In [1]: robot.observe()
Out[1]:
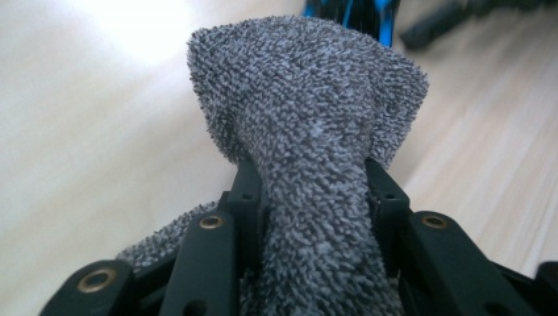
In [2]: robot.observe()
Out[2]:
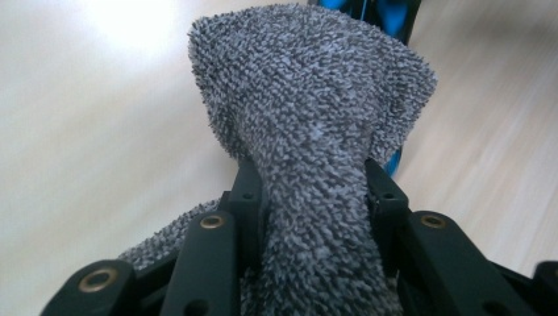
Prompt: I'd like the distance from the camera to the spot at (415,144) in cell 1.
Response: approx. 17.5 centimeters

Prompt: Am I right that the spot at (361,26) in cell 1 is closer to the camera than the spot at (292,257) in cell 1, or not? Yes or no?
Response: no

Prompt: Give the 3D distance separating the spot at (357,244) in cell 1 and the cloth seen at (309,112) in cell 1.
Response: approx. 3.7 centimeters

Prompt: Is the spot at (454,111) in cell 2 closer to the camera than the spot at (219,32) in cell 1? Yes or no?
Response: no

